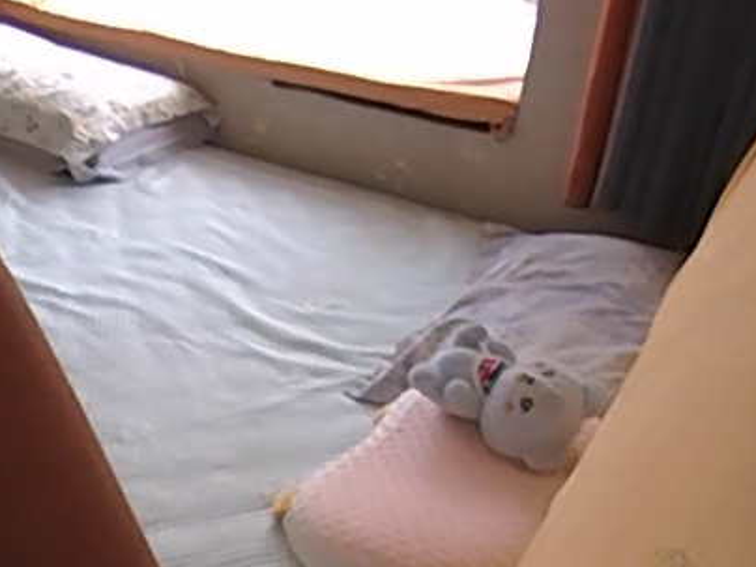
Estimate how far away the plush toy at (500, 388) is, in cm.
154.3
